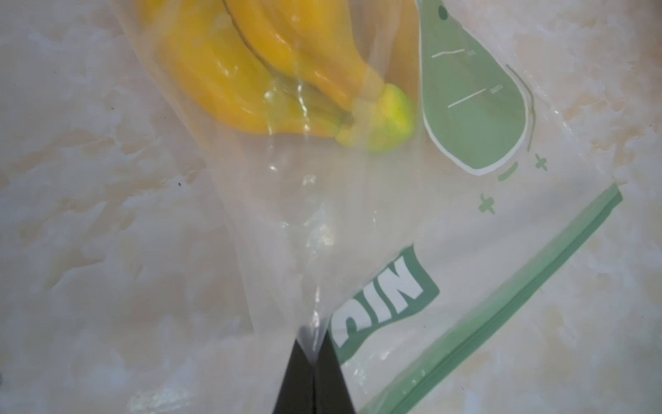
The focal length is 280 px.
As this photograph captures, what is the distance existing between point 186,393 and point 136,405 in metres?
0.02

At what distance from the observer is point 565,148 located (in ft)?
0.69

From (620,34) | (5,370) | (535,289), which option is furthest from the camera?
(620,34)

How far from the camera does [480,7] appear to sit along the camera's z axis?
0.21 meters

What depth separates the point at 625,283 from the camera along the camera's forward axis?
20.5 cm

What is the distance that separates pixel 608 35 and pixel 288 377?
1.117 ft

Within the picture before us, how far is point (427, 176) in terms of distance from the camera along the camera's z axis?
18.0 cm

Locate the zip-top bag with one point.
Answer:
(349, 220)

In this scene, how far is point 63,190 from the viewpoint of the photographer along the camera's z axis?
0.14 meters

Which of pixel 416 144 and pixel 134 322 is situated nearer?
pixel 134 322

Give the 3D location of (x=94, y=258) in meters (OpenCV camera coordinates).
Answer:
(-0.121, 0.024, 0.137)

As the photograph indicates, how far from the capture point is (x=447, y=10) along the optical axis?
0.671 feet

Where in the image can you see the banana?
(265, 52)

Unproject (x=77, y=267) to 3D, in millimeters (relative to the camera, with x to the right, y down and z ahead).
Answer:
(-128, 28, 134)

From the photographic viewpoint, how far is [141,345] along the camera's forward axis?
0.14 meters

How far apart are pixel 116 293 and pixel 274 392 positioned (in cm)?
9.3

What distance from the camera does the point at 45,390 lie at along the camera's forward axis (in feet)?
0.42

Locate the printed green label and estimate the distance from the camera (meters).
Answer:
[384,296], 0.166 meters

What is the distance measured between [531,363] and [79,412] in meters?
0.24

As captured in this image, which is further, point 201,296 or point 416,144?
point 416,144
